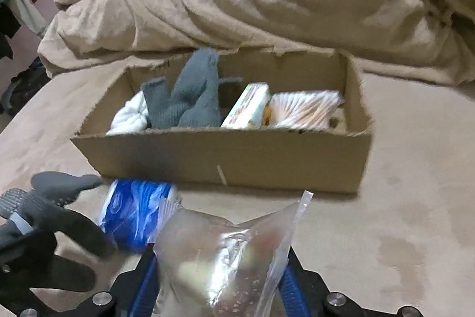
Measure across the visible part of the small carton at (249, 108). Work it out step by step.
Actual size ≈ 2.7 cm
Edges: (236, 100), (263, 117)
Size in the image = √((263 − 236)² + (117 − 100)²) = 32 px
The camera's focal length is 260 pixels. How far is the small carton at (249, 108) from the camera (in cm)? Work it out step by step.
Depth = focal length × actual size / size in the image = 260 × 2.7 / 32 = 21.9 cm
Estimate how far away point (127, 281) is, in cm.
8.4
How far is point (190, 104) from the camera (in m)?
0.24
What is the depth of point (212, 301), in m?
0.10
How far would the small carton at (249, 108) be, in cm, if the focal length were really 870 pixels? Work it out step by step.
Depth = focal length × actual size / size in the image = 870 × 2.7 / 32 = 73.4 cm
